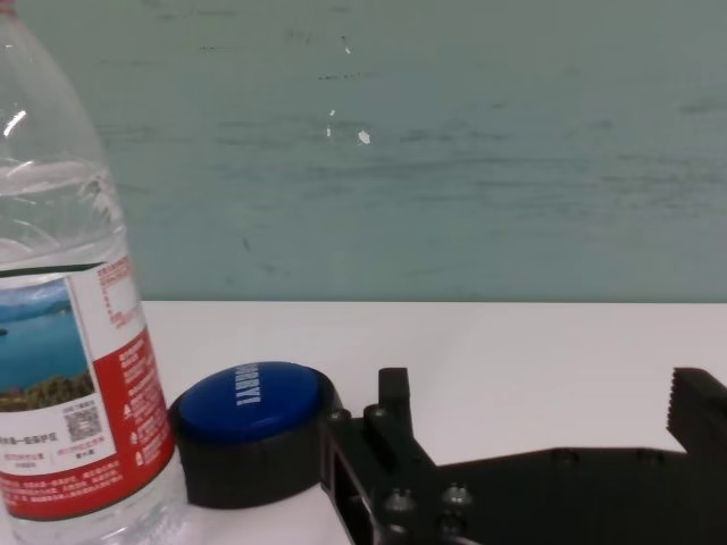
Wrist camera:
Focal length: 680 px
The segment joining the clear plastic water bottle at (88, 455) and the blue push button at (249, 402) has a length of 3.2 inches.
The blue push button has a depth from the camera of 12.0 inches.
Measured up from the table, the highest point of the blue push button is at 1.6 inches.
